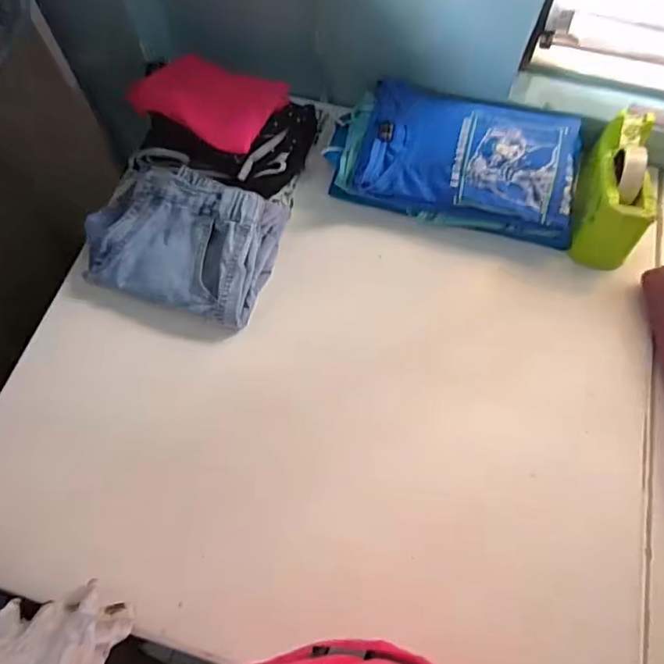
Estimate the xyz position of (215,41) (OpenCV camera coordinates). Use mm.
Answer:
(-179, -445, 799)

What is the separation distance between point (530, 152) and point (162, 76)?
1.789 feet

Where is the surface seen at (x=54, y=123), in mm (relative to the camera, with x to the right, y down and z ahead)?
(-773, -581, 1455)

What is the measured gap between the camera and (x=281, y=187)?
2.581 ft

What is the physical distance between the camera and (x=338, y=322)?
2.830ft

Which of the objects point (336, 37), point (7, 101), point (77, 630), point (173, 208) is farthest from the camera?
point (7, 101)

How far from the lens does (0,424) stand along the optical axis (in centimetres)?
65.7

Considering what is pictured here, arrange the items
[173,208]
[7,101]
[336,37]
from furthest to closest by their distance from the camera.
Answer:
[7,101], [336,37], [173,208]

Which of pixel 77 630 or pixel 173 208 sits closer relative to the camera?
pixel 77 630

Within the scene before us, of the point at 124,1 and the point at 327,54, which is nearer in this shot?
the point at 124,1

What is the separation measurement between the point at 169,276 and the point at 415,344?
0.400 meters

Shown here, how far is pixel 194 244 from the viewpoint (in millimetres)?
692

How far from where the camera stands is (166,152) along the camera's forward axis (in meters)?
0.764

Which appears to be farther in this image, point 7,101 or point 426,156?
point 7,101

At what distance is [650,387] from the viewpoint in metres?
0.662

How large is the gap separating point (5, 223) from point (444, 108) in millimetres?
1239

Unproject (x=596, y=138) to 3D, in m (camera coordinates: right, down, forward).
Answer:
(0.397, -0.290, 0.785)

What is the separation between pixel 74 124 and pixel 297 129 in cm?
103.5

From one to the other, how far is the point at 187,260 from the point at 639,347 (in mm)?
599

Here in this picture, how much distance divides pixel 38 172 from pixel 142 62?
33.63 inches

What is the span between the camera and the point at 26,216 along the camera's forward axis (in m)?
1.479

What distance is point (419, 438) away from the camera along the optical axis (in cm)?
83.8

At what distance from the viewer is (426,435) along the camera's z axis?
837 millimetres
